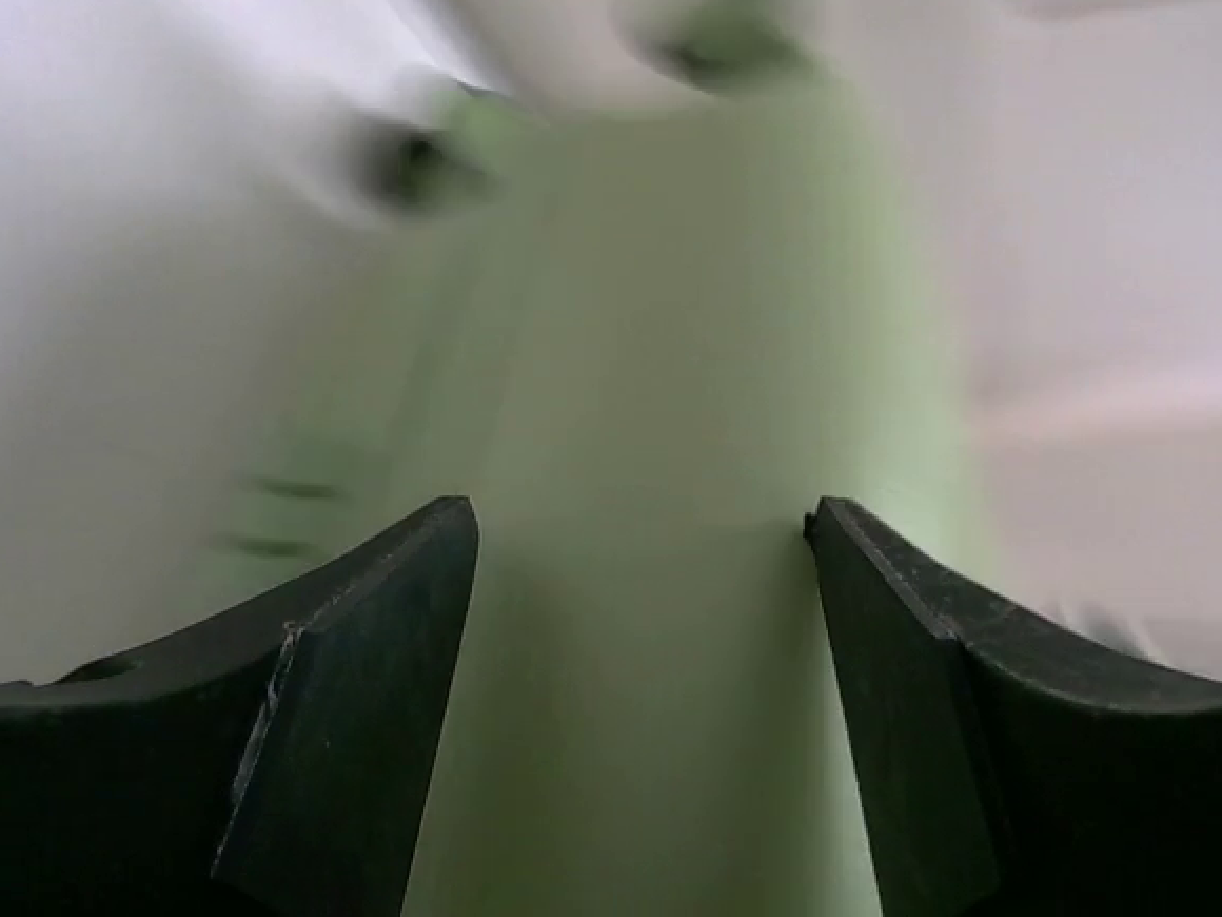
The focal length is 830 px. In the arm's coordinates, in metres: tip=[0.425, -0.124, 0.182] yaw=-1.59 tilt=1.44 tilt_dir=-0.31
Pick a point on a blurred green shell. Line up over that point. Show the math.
Blurred green shell: at (647, 435)
Where the gripper would land: (37, 584)
Error right in the image ≈ 0.015 m
Error up in the image ≈ 0.020 m
Image right, in the arm's axes = (cos(yaw), sin(yaw)) = (cos(-1.59), sin(-1.59)) = (-0.019, -1.000)
Image up, in the arm's axes = (-sin(yaw), cos(yaw)) = (1.000, -0.019)
Move = error right · image right + error up · image up = 0.015 · (-0.019, -1.000) + 0.020 · (1.000, -0.019) = (0.020, -0.015) m
New position = tip + move = (0.425, -0.124) + (0.020, -0.015) = (0.445, -0.139) m
Length of the move = √(0.020² + (-0.015)²) = 0.025 m
Lined up already (within 0.02 m)? 0.025 ≥ 0.02, so no
